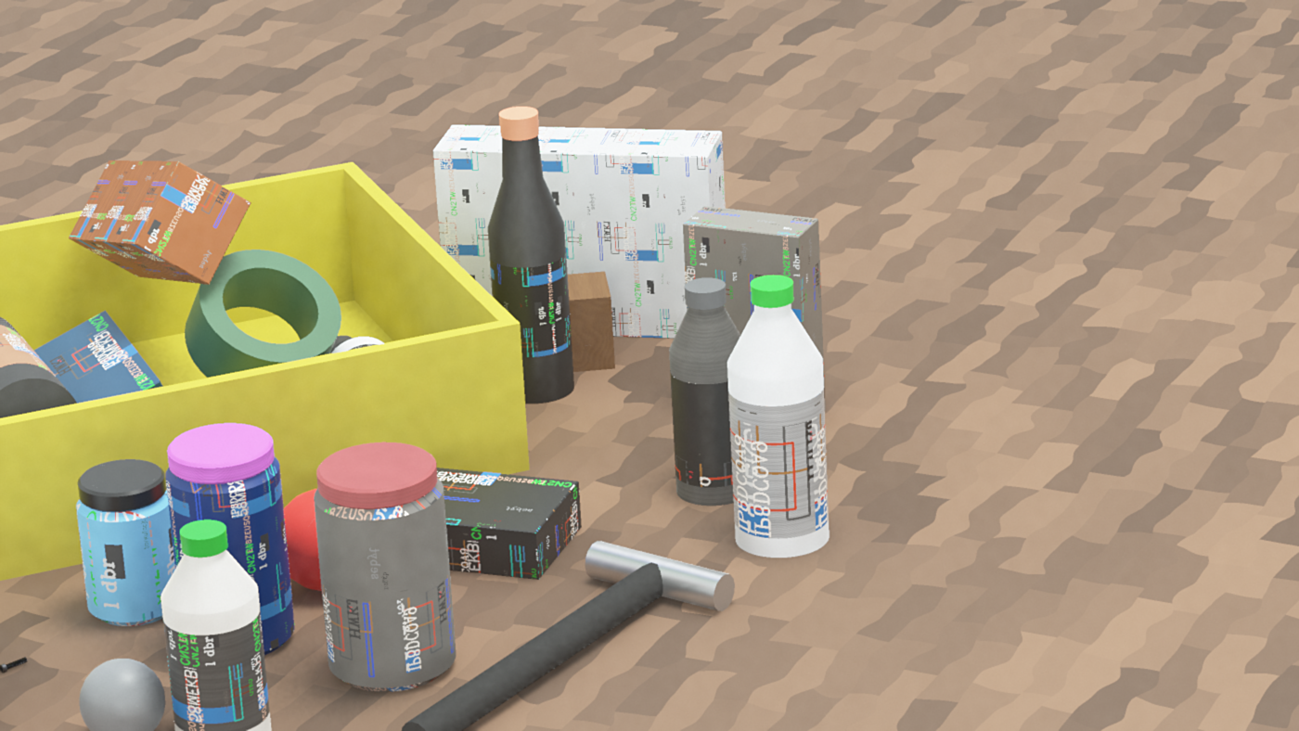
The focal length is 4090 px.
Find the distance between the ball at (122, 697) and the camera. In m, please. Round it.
2.7
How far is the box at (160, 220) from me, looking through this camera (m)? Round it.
3.1
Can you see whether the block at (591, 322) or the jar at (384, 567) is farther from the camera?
block
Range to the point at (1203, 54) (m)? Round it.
3.9
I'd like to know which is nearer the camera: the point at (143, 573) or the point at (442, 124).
point at (143, 573)
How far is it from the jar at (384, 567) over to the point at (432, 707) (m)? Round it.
0.1
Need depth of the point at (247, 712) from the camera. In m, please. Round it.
2.7
